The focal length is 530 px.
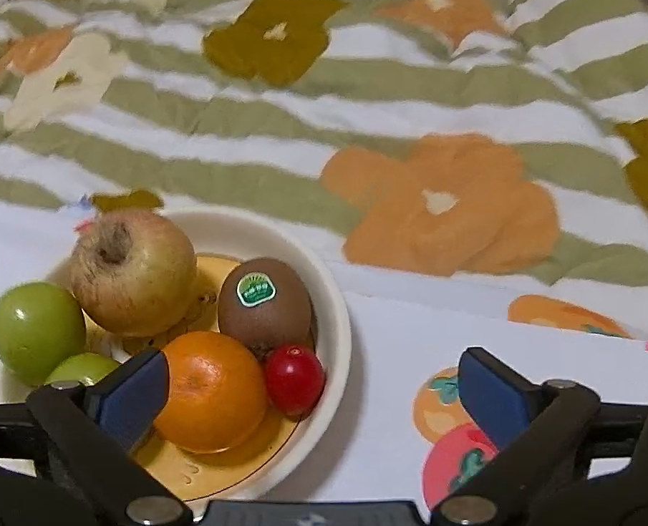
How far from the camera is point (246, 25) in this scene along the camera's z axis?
0.89 metres

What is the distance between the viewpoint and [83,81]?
33.30 inches

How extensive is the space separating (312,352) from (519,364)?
11.3cm

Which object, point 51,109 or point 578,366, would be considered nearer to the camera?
point 578,366

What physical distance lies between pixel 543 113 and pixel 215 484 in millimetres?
599

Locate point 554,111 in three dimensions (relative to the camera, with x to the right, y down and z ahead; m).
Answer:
(0.302, -0.194, 0.631)

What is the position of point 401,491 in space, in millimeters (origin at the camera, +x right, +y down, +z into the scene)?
(37, 109, 237)

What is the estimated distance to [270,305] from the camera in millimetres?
261

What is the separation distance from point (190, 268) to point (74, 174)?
54.1 centimetres

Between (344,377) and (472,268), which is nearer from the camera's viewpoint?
(344,377)

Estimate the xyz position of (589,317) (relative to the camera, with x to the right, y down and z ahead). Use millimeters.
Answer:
(171, 37, 313)

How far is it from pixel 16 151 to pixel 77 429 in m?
0.86

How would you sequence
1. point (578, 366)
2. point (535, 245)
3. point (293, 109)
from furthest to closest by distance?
point (293, 109)
point (535, 245)
point (578, 366)

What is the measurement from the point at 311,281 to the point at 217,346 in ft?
0.23

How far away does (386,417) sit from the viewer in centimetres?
26.3

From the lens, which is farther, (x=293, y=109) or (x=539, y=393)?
(x=293, y=109)

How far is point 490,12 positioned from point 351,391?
87.9 centimetres

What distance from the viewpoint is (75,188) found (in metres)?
0.69

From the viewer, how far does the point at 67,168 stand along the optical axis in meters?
0.72

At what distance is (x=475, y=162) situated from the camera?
0.62m

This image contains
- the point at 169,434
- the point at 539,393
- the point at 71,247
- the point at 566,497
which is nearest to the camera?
the point at 566,497

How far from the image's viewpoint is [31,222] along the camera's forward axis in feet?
1.26

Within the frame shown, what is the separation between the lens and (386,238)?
1.854ft
